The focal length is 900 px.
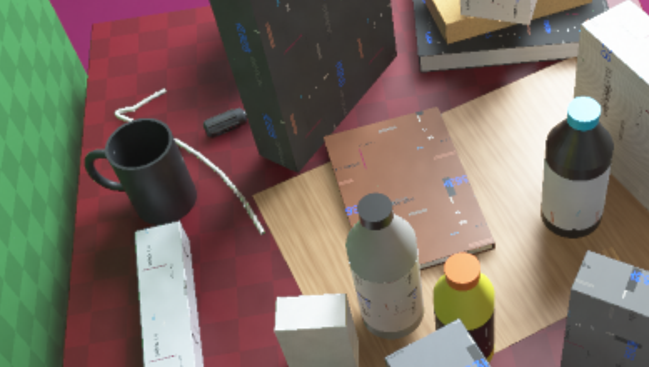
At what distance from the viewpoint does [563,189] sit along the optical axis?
85.9 cm

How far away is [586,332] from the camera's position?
0.746m

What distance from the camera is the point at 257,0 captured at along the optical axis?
835mm

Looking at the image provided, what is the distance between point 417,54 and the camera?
1113 mm

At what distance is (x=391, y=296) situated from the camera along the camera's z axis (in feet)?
2.673

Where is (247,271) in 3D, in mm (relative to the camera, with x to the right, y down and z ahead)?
(-79, 91, 956)

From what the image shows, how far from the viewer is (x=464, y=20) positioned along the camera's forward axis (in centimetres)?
105.4

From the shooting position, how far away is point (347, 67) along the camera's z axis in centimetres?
102.3

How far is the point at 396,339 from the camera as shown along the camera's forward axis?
87.9cm

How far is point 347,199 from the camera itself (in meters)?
0.976

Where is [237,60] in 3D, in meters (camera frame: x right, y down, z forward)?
(-0.085, -0.123, 0.919)

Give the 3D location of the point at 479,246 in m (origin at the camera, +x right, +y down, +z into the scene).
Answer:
(0.159, 0.064, 0.914)
